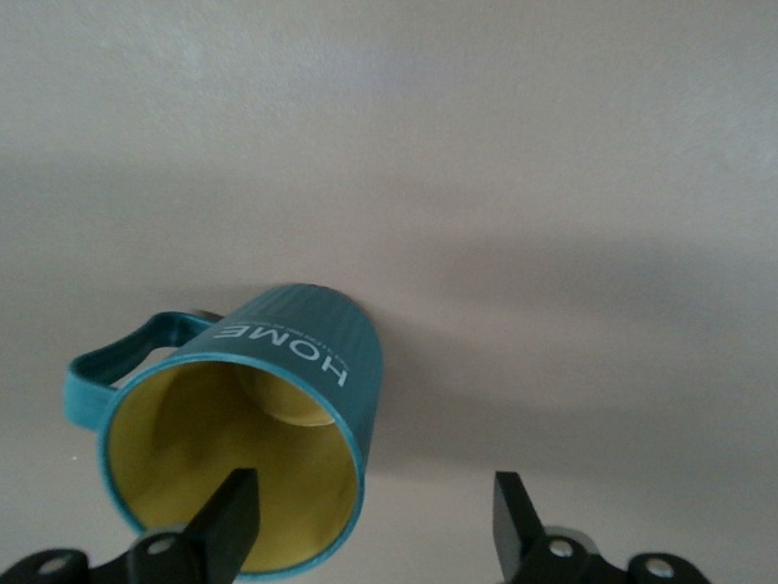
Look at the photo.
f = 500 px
### Suppose the handle got nudged directly toward the teal cup. Would it move to the right or left in the image? Return JSON.
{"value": "right"}

### From the camera's view, which of right or left makes the statement 'the handle lies to the ___ of the teal cup' untrue? Return JSON.
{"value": "right"}

### Moving straight from the camera at a steady speed, which of the handle or the teal cup would be reached sooner? Return JSON.
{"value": "the handle"}

